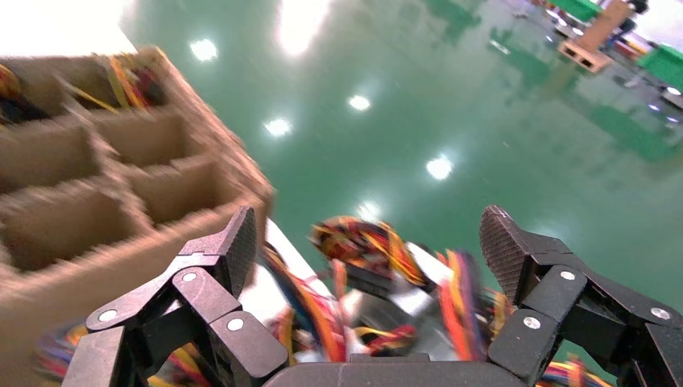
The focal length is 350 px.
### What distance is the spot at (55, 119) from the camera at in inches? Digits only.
14.9

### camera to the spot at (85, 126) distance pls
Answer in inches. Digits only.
13.3

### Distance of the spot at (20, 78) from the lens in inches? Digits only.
13.7

